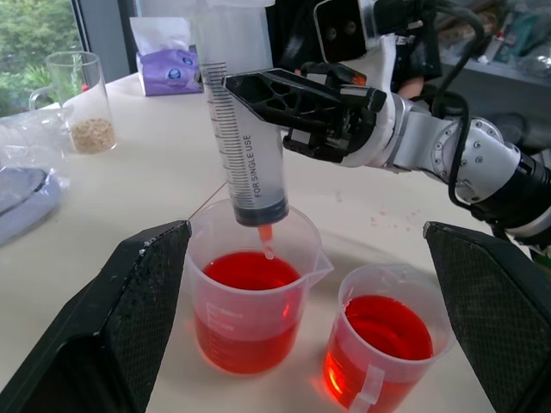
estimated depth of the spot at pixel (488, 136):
0.252 meters
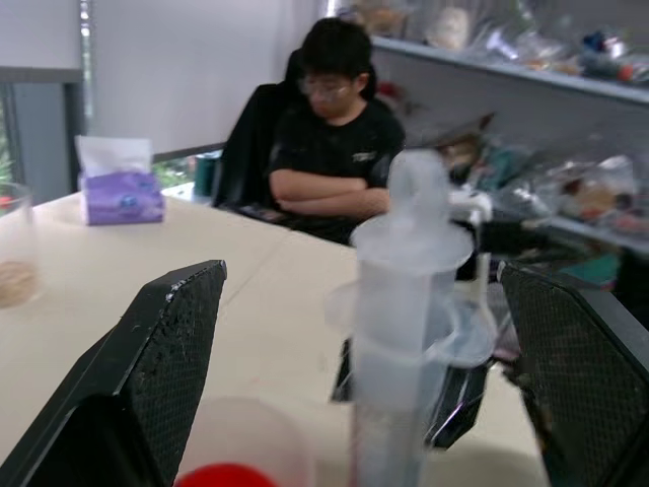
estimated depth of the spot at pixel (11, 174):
0.908 meters
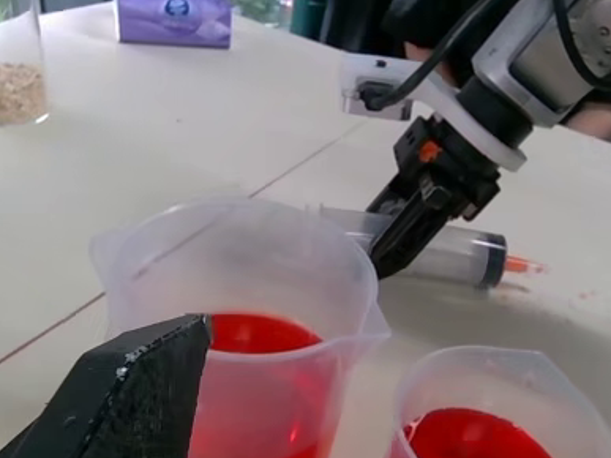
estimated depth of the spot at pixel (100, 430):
0.065 meters
